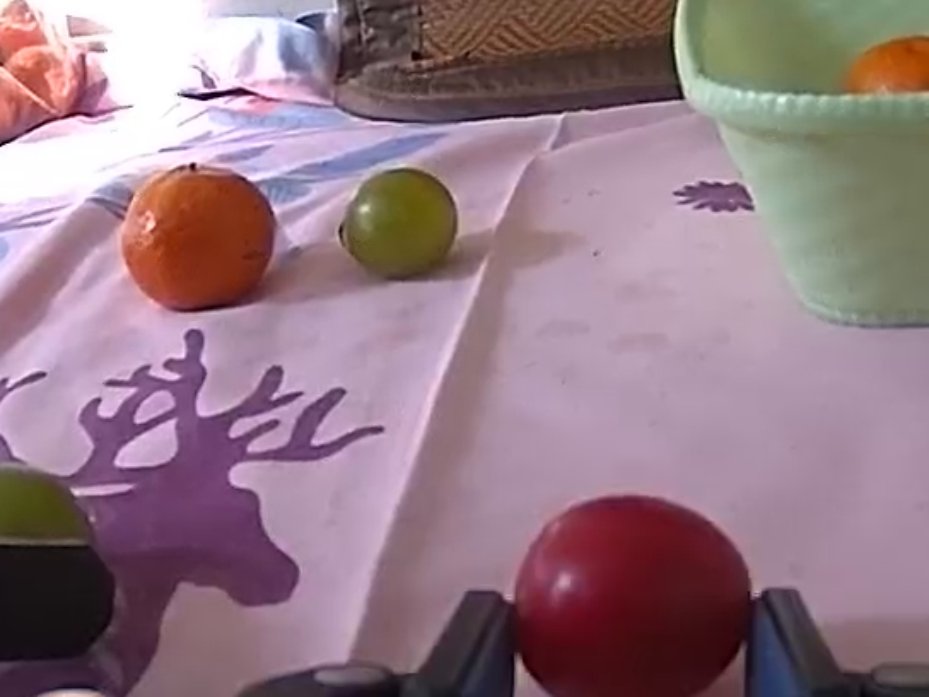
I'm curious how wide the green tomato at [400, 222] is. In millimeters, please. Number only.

28

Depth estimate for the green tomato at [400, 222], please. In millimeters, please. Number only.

305

